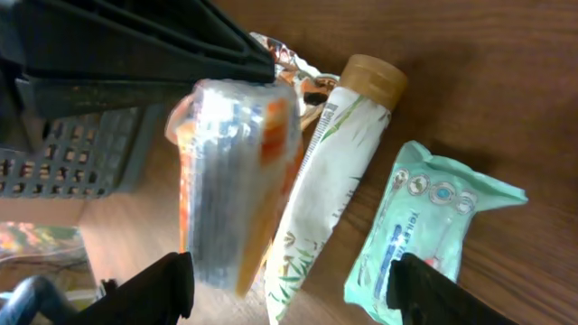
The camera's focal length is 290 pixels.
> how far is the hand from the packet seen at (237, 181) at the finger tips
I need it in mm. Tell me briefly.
Right now, the packet seen at (237, 181) is 33 mm from the gripper tips.
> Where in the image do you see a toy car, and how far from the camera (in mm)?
I can't spot any toy car.
